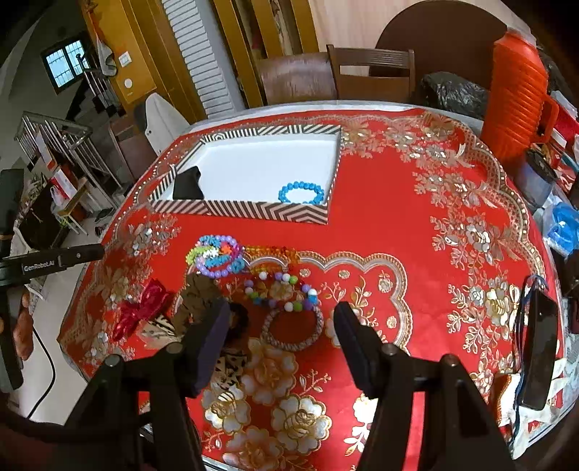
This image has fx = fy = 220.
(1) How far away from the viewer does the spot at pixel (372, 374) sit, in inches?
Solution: 2.5 in
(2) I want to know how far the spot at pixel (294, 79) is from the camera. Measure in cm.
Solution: 82.9 cm
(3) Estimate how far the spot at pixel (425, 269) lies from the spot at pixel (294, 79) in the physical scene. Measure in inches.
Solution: 40.5 in
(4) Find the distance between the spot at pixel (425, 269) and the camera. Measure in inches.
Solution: 8.5 in
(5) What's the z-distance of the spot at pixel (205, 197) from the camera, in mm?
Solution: 374 mm
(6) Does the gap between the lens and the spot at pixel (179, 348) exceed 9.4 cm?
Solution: no
